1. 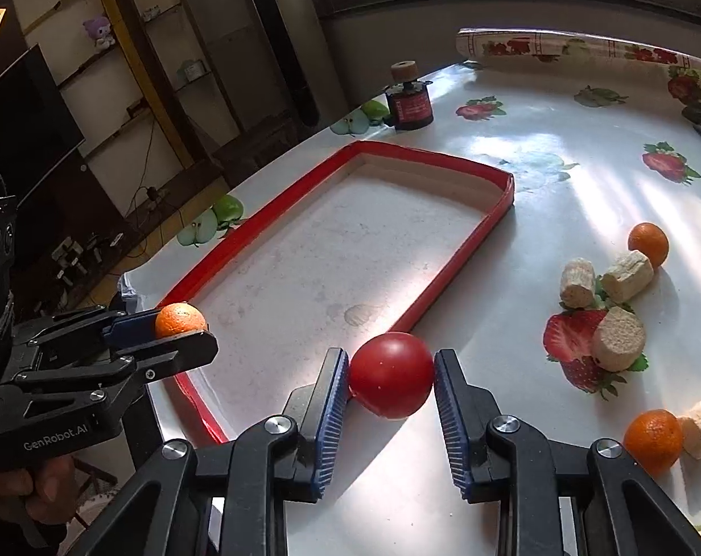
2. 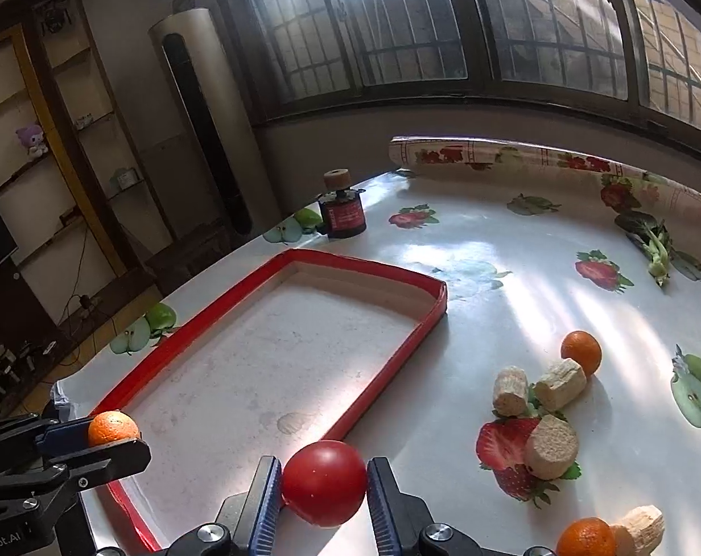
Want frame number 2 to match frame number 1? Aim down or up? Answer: Down
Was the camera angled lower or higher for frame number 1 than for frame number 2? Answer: Lower
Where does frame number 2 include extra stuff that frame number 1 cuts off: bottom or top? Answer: Top
